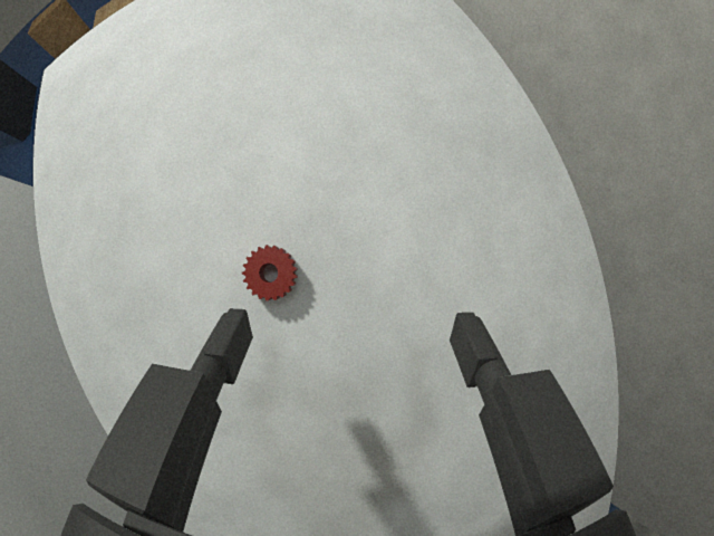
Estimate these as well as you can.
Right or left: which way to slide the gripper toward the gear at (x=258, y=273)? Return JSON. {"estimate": "left"}
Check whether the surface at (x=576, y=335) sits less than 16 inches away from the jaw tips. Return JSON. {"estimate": true}
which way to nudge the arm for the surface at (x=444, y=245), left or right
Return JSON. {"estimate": "right"}
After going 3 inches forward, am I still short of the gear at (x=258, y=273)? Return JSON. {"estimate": false}
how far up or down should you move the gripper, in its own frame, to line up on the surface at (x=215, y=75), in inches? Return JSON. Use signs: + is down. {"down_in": -5.7}
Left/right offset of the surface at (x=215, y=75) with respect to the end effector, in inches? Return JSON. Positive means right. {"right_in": -4.9}
